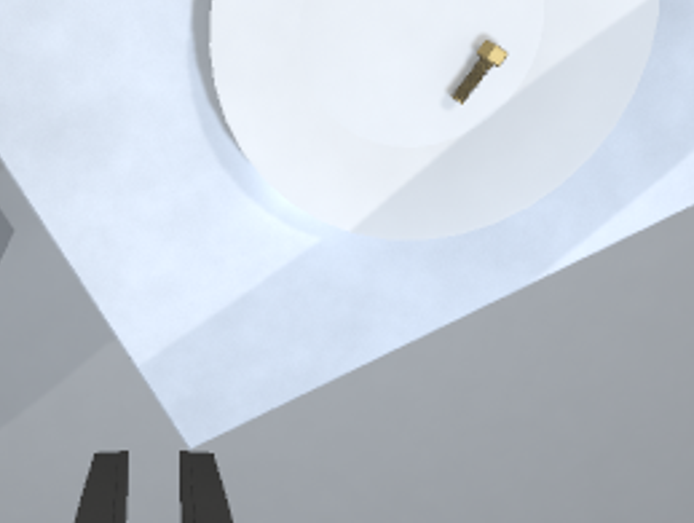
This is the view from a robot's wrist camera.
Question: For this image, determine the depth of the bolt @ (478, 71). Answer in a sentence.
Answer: The z-distance from the camera to the bolt @ (478, 71) is 39.6 centimeters.

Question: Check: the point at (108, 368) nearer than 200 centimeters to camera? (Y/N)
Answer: Y.

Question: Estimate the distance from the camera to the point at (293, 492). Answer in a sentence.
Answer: The picture puts the point at (293, 492) at a depth of 151.0 centimeters.

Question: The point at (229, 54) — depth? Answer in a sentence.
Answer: In camera coordinates, the point at (229, 54) has a depth of 35.4 centimeters.

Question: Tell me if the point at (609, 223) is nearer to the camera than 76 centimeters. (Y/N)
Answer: Y.

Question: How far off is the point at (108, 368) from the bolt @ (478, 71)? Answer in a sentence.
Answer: Measured point to point, the bolt @ (478, 71) and the point at (108, 368) are 108.5 centimeters apart.

